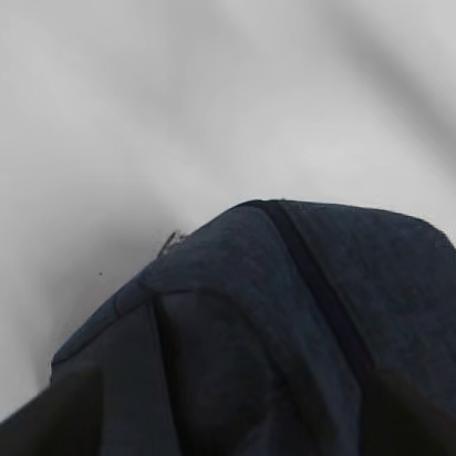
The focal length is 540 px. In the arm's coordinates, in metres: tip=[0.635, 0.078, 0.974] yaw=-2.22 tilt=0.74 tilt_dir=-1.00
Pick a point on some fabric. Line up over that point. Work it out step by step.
Fabric: pixel (311, 322)
Going straight down, the gripper lands at: (167, 403)
Error right in the image ≈ 0.029 m
Error up in the image ≈ 0.021 m
Image right, in the arm's axes = (cos(yaw), sin(yaw)) = (cos(-2.22), sin(-2.22)) = (-0.605, -0.797)
Image up, in the arm's axes = (-sin(yaw), cos(yaw)) = (0.797, -0.605)
Move = error right × image right + error up × image up = 0.029 × (-0.605, -0.797) + 0.021 × (0.797, -0.605) = (-0.001, -0.036) m
Target = tip + move = (0.635, 0.078) + (-0.001, -0.036) = (0.634, 0.042) m
Length of the move = √((-0.001)² + (-0.036)²) = 0.036 m
Lined up before moving (within 0.02 m)? 0.036 ≥ 0.02, so no
